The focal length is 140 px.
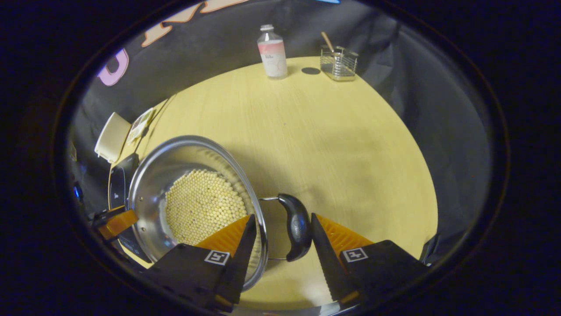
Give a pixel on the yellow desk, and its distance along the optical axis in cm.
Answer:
[342,145], 21.5 cm

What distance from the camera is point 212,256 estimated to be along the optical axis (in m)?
0.06

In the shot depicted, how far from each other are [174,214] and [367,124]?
423 mm

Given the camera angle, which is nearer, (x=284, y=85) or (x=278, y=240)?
(x=278, y=240)

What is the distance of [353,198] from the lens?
177 mm

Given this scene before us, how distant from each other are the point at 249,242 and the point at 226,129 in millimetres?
232

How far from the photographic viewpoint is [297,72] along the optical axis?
0.33 m

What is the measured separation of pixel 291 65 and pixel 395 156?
0.42m

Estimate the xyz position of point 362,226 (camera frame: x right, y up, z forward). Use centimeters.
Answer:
(11.7, -10.5, 15.7)

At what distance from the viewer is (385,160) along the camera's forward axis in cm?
19.4

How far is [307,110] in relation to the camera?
0.26 metres

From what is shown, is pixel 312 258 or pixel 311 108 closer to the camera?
pixel 312 258

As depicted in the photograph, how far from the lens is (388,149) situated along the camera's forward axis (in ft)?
0.66

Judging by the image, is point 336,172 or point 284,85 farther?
point 284,85

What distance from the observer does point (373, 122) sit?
0.749ft

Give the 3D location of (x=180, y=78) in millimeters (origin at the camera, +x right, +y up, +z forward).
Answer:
(-379, 354, 336)

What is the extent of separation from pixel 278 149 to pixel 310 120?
8.7cm

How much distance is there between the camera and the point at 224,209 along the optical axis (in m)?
0.19
